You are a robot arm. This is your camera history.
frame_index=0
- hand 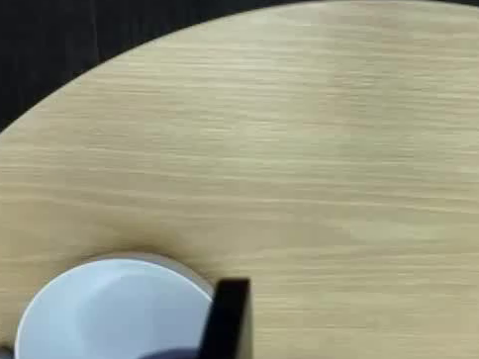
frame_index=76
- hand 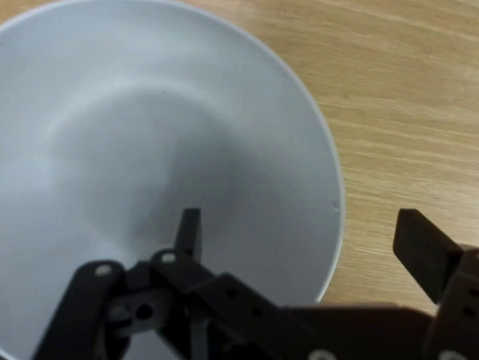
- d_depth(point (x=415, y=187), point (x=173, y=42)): 6.9 cm
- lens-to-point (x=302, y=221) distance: 17.9 cm
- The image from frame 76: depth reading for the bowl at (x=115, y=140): 19.5 cm
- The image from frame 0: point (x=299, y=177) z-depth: 57.0 cm
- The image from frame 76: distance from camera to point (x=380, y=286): 23.9 cm
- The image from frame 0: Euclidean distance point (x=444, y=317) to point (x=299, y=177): 17.3 cm
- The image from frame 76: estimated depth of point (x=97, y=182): 20.0 cm
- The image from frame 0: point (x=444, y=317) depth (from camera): 59.1 cm
